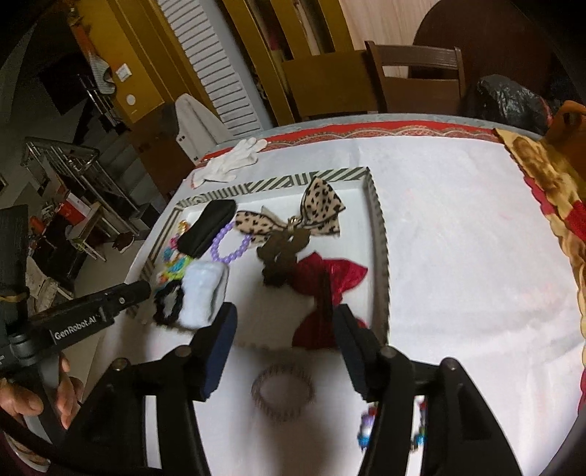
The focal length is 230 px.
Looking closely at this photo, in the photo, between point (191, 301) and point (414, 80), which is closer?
point (191, 301)

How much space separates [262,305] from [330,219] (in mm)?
123

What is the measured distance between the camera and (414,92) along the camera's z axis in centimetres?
55.4

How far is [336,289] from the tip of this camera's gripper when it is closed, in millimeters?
93

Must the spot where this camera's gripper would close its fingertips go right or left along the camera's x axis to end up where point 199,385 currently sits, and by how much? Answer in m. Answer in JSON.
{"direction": "left", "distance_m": 0.031}

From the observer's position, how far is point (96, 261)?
2148mm

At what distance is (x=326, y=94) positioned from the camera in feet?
2.395

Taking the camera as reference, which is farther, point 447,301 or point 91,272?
point 91,272

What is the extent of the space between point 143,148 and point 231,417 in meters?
1.187

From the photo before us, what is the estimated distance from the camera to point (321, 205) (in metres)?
0.247

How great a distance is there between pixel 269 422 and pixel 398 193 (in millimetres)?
313

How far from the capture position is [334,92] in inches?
28.11

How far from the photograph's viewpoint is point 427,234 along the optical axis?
22.3 cm

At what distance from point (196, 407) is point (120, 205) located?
2.417 m

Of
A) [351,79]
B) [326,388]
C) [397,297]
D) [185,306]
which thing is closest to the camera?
[326,388]

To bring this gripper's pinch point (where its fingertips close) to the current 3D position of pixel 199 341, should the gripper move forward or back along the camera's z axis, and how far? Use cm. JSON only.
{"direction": "back", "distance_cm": 4.5}

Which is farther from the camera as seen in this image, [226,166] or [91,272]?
[91,272]

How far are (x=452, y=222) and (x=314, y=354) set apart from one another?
8.95 inches

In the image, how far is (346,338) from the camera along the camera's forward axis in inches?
3.71

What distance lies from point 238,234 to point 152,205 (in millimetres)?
2170

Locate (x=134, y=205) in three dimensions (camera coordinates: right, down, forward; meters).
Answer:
(-1.533, -0.470, 1.921)

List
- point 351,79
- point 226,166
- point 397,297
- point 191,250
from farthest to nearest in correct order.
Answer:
point 351,79, point 226,166, point 191,250, point 397,297

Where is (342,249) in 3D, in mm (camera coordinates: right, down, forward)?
(68, -1, 249)

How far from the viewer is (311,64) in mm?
643

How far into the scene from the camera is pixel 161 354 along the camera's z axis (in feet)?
0.792

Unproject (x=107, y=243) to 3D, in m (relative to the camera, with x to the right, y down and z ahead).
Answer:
(-2.282, -0.095, 2.265)

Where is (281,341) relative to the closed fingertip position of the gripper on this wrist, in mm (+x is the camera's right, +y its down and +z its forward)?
(-2, 54, 81)
